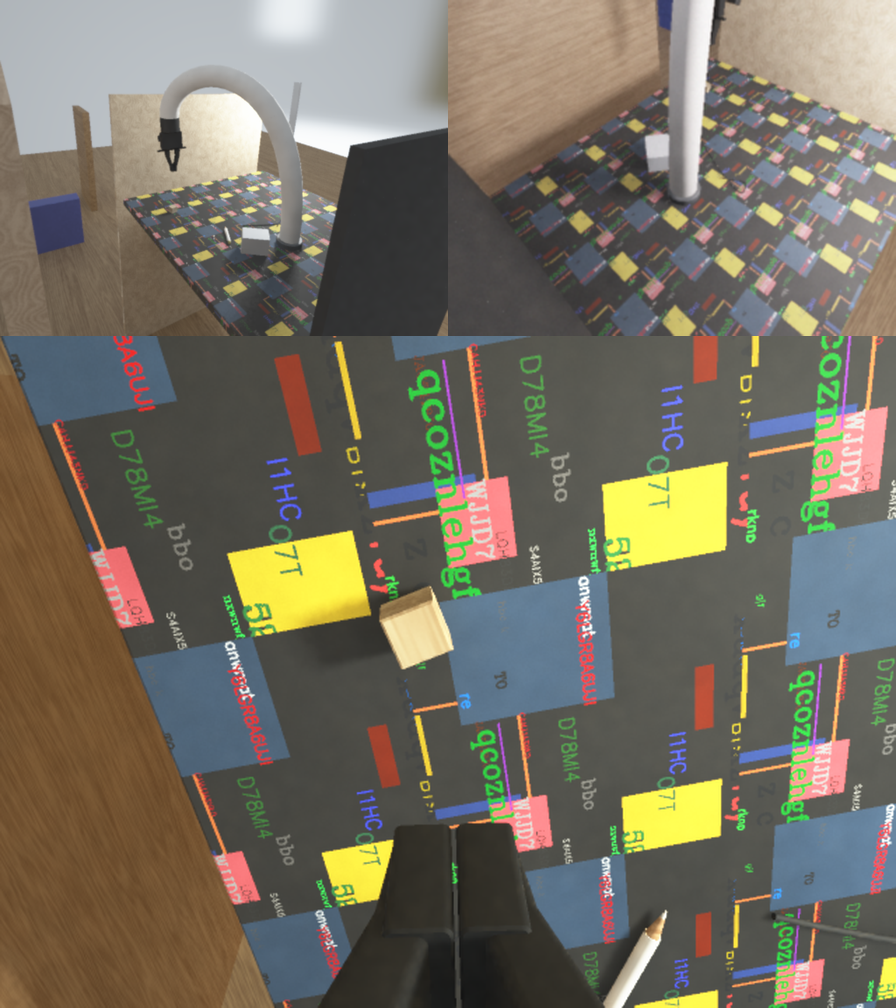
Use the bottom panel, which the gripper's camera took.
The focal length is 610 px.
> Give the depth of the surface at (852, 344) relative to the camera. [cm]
24.9 centimeters
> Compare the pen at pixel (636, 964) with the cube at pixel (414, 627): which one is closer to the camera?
the cube
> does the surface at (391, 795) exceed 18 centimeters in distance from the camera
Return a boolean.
true
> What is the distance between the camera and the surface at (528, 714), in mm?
306 millimeters
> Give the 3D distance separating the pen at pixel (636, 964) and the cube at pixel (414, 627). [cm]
25.8 centimeters
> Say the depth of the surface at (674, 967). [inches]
15.2 inches
